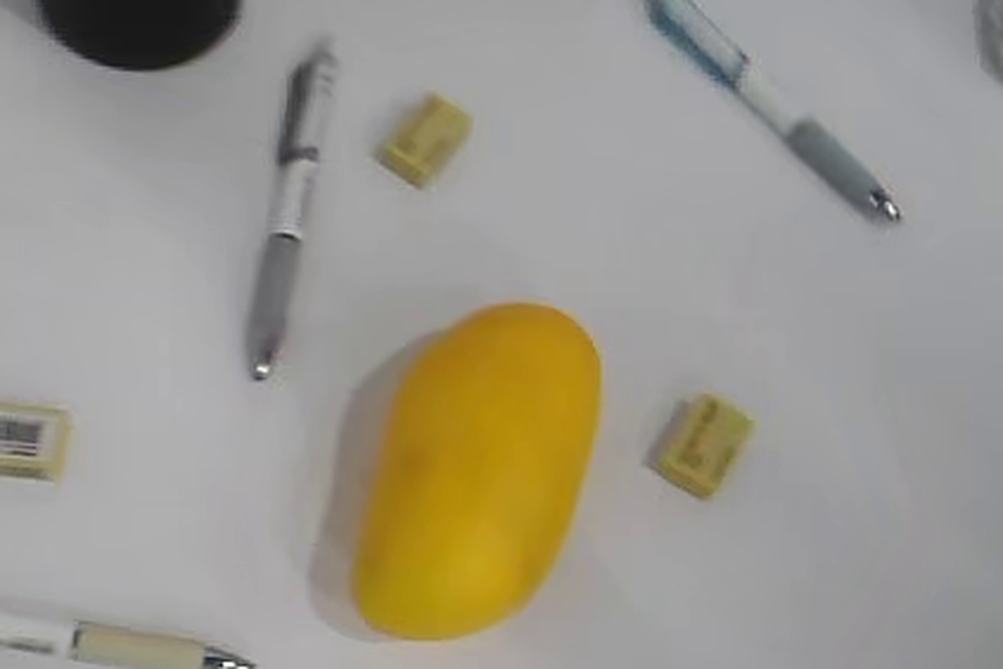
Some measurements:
In this image, is the mango narrower than 3 centimeters? (yes/no)
=> No.
The mango length? Tell me briefly.
=> Estimated 11.2 centimeters.
Find the depth of the mango. Tell me briefly.
=> 34.3 centimeters.
